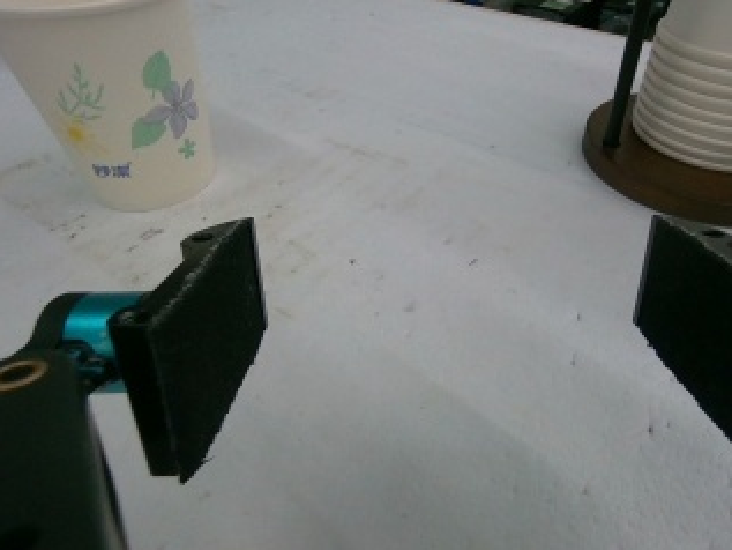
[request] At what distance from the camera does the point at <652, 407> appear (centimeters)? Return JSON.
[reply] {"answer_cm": 13.5}
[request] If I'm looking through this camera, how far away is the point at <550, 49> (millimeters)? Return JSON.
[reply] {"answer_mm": 339}
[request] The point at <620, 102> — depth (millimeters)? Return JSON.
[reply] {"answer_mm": 205}
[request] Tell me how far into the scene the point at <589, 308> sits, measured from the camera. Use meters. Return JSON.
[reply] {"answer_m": 0.164}
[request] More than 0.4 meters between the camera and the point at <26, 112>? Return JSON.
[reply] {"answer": false}
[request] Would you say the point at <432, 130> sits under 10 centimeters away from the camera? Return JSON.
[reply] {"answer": false}
